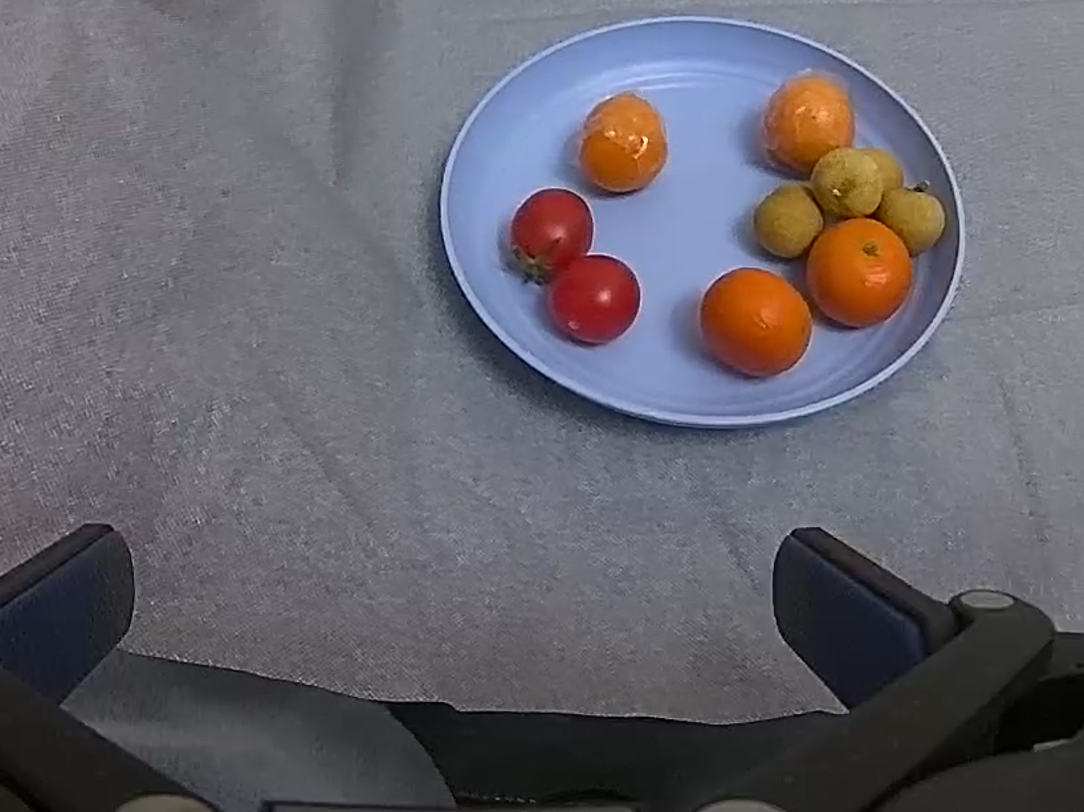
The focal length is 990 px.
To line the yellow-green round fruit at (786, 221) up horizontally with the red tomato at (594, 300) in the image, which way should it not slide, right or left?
Right.
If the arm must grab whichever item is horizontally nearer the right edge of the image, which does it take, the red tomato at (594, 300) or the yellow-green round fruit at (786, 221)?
The yellow-green round fruit.
